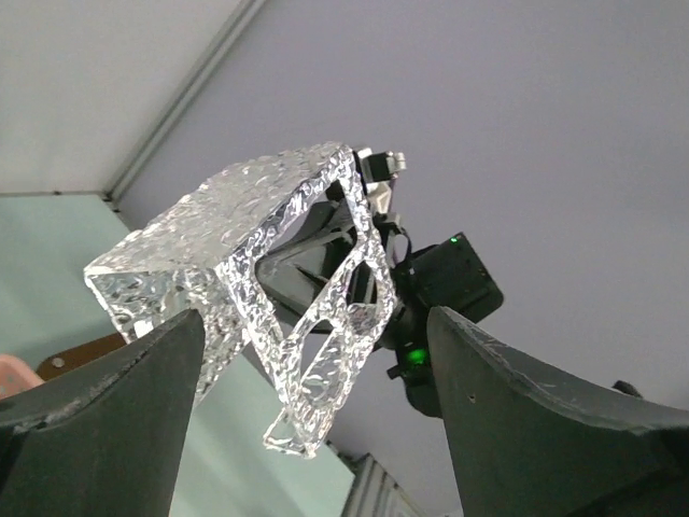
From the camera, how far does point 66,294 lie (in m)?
0.64

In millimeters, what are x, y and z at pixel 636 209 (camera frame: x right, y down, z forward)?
(454, -76, 742)

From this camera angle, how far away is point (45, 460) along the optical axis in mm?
61

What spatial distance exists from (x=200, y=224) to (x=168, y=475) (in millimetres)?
92

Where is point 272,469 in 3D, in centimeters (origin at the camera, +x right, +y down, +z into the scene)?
(-10.8, 31.6, 68.9)

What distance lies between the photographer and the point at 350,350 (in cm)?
21.3

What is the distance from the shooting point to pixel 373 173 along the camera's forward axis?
0.39 meters

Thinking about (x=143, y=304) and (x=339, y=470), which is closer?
(x=143, y=304)

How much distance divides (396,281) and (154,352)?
30.8cm

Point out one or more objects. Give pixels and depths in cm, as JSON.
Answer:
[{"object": "rack", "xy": [236, 248], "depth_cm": 15.0}]

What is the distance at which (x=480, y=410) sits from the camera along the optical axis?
3.93 inches

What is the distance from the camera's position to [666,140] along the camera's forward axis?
71.9 centimetres

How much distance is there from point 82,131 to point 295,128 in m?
0.35

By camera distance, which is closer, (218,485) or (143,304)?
(143,304)

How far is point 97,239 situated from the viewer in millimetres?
773

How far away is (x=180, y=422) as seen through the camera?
12.0 cm

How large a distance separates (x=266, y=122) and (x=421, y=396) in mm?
606
